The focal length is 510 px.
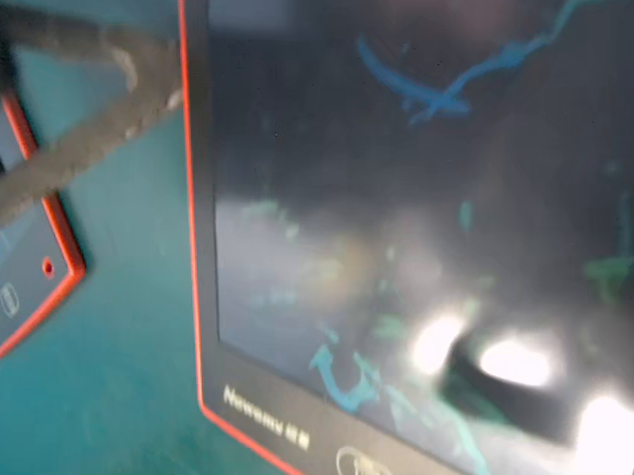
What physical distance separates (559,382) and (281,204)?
0.262 feet

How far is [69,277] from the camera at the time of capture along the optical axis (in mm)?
229

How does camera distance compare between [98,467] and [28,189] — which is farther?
[98,467]

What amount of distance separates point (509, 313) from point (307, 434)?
0.076 metres

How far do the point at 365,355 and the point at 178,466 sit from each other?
0.385 feet

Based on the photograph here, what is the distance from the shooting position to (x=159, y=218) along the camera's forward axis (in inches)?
7.12

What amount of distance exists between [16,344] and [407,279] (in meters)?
0.250

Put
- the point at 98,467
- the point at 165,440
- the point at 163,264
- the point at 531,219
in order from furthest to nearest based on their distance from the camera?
the point at 98,467 → the point at 165,440 → the point at 163,264 → the point at 531,219

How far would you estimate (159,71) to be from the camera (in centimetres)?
15.1

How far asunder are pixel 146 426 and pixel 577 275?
18.6 cm

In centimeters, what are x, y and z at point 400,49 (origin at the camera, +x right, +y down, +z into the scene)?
(1.8, -3.5, 10.4)

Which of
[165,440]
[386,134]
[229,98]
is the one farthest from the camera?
[165,440]

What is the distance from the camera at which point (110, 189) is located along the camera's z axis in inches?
7.85

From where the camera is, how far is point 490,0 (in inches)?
3.48

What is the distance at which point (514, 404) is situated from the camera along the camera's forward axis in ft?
0.318

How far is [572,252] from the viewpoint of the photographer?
8.4 cm

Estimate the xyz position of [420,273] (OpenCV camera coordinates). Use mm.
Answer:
(23, 7, 109)

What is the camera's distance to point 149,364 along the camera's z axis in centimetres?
20.6

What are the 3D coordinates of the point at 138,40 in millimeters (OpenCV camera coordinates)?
(-42, -46, 148)

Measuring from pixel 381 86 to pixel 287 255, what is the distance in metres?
0.050

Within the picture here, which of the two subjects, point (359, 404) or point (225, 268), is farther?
point (225, 268)

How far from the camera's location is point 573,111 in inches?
3.16
